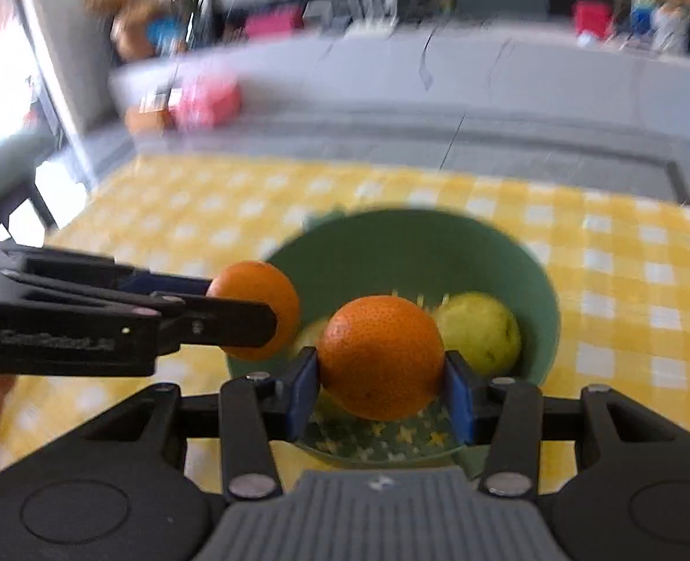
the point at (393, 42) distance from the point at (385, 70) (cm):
13
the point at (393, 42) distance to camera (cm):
144
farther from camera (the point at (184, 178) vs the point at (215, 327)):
point at (184, 178)
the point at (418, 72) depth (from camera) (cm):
148
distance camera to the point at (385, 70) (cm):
154
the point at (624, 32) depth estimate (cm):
120
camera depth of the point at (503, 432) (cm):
7
